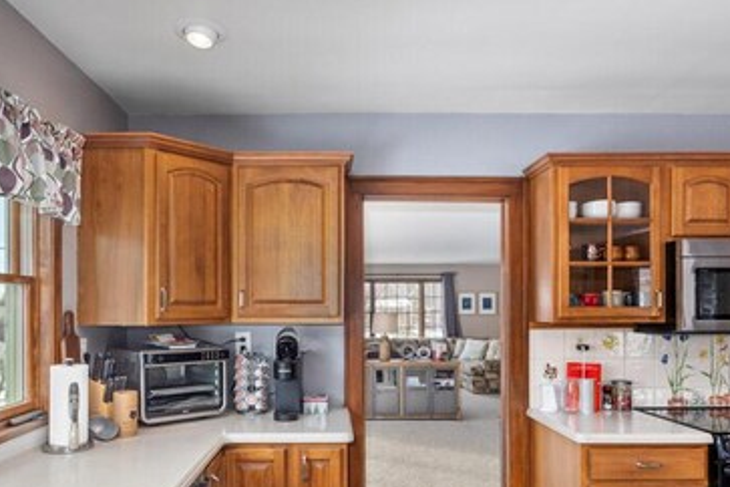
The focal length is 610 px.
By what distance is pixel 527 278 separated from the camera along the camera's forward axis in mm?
3182

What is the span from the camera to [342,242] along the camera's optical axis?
282 centimetres

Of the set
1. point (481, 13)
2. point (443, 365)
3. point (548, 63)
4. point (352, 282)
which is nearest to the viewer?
point (481, 13)

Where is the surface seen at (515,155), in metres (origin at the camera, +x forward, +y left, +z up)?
(3.27, -0.77, 0.44)

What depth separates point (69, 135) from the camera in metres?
2.32

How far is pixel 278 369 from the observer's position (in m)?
2.70

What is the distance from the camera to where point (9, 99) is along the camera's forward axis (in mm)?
1879

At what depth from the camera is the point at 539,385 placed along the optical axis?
10.3ft

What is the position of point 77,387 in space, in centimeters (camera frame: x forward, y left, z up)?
(210, 104, -52)

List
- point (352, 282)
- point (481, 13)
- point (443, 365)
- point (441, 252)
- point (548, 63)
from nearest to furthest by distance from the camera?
point (481, 13) < point (548, 63) < point (352, 282) < point (443, 365) < point (441, 252)

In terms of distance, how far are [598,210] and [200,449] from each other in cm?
208

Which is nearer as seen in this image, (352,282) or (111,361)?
(111,361)

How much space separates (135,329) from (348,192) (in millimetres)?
1312

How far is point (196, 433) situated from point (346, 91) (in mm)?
1684

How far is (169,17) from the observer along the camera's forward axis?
7.19 ft

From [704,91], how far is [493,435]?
175 inches

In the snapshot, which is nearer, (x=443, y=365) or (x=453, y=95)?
(x=453, y=95)

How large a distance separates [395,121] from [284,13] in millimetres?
1166

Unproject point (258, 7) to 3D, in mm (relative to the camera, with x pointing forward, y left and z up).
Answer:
(2128, 368, 794)

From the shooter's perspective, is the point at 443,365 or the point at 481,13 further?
the point at 443,365

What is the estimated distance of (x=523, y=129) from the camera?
10.8ft

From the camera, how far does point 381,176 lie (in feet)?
10.5

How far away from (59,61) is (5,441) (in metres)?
1.47
